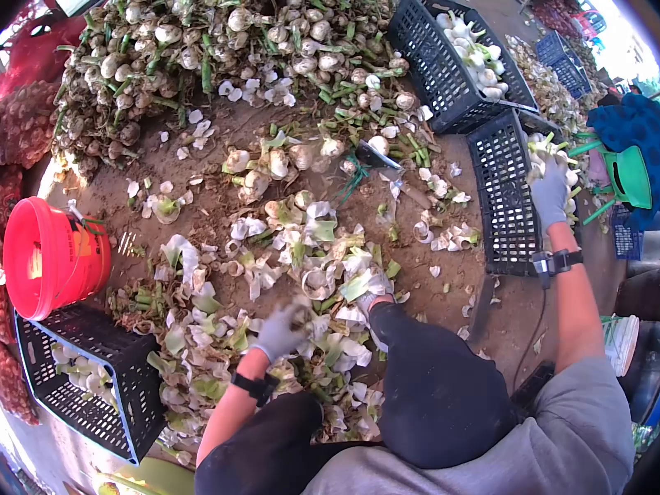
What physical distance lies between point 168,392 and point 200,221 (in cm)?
40.0

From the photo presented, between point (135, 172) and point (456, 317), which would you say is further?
point (456, 317)

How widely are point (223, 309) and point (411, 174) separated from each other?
21.92 inches

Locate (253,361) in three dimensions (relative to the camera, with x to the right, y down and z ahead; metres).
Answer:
(-0.122, 0.182, 0.363)

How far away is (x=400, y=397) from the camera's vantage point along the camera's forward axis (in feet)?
0.622

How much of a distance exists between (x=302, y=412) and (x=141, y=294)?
1.417 ft

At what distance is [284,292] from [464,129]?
65.0 centimetres

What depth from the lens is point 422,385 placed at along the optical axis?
0.181m

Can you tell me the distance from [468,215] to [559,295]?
0.384m

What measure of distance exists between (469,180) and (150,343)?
0.900m

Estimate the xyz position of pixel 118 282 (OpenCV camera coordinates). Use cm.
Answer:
(-52.3, 8.1, 46.2)

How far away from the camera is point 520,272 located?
497mm

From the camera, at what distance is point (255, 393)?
1.194 feet

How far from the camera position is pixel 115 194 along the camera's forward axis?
460 mm

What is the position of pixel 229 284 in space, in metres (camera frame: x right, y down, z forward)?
(-0.220, 0.080, 0.521)

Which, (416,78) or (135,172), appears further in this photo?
(416,78)

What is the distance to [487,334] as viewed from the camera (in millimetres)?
629

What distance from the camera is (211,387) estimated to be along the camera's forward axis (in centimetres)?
43.8

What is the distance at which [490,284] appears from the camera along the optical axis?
60.9 cm

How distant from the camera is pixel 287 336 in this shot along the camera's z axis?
418mm

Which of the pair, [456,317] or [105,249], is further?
[456,317]
